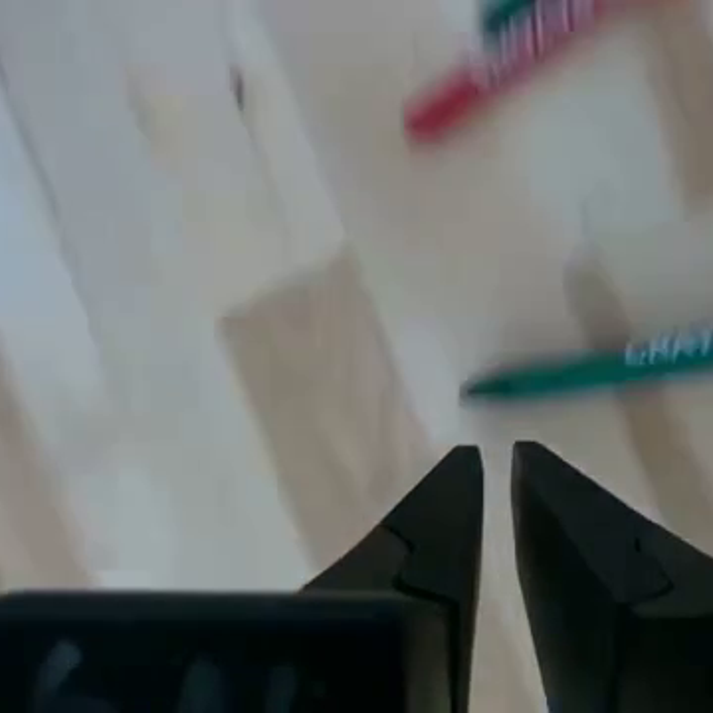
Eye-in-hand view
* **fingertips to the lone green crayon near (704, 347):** 50 millimeters
